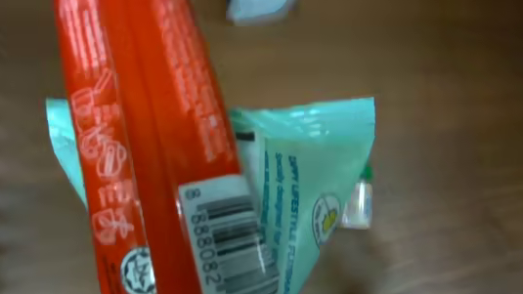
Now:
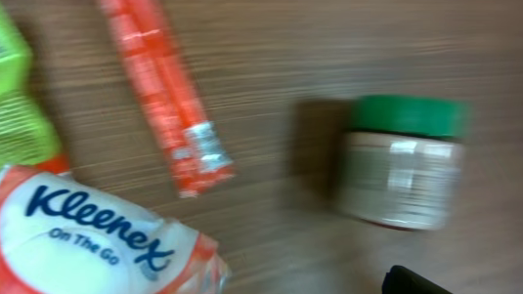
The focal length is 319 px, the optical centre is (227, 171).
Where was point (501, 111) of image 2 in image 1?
[411, 172]
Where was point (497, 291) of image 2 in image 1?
out of view
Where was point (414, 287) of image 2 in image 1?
on the gripper
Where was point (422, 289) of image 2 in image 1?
on the gripper
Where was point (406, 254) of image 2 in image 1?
[365, 262]
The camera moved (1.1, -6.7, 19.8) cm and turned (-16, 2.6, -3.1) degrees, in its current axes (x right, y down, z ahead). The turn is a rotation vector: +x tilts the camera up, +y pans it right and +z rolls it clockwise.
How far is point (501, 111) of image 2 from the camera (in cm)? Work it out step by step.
In image 1: (411, 172)
Lens distortion: small
Corrected for the turn = (411, 172) rotated by (16, -2.6, 3.1) degrees = (400, 92)
Shift in x = 400 - 501 = -101 px
Pixels from centre = 400 - 227 = 173 px
Depth = (focal length · move right - pixels from centre · move ahead) / shift = (319 · 1.1 - 173 · 19.8) / (-101) = (350.9 - 3425.4) / (-101) = -3074.5 / (-101) = 30.4 cm
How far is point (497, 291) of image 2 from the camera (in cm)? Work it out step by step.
In image 1: out of view, so can't triangulate
Depth by eye ≈ 35.3 cm
